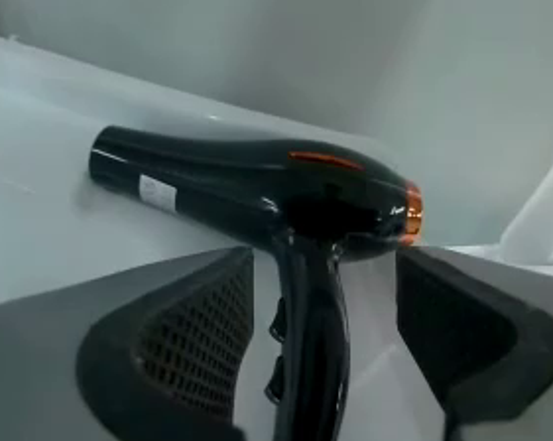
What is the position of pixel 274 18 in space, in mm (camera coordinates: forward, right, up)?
(327, -10, 259)

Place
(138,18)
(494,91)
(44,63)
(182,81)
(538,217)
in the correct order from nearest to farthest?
(44,63) < (138,18) < (182,81) < (494,91) < (538,217)

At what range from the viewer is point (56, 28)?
309mm

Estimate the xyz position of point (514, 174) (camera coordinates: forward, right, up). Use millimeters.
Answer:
(648, 626, 77)

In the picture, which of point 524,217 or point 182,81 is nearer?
point 182,81

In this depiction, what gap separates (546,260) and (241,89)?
104.0 centimetres

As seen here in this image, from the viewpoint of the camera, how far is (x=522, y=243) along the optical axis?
0.824m

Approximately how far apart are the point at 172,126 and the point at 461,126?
1.735 feet

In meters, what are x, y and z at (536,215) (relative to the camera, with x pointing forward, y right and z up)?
(0.770, 0.811, -0.050)

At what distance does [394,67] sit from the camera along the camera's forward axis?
394 mm

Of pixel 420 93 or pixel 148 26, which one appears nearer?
pixel 148 26

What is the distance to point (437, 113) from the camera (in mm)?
469

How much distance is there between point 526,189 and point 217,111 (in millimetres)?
909

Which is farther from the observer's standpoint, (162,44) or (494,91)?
(494,91)

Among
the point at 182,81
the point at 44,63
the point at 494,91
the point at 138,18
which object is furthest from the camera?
the point at 494,91

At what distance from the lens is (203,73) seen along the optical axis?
37.8cm

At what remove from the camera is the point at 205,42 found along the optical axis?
0.345m

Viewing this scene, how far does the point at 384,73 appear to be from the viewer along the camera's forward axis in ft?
1.314

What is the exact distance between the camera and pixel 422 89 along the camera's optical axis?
1.403 ft

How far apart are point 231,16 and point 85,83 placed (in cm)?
20.7

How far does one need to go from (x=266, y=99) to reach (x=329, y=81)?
100 millimetres

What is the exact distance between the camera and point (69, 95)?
0.226 meters

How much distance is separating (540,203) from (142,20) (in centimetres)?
112.6
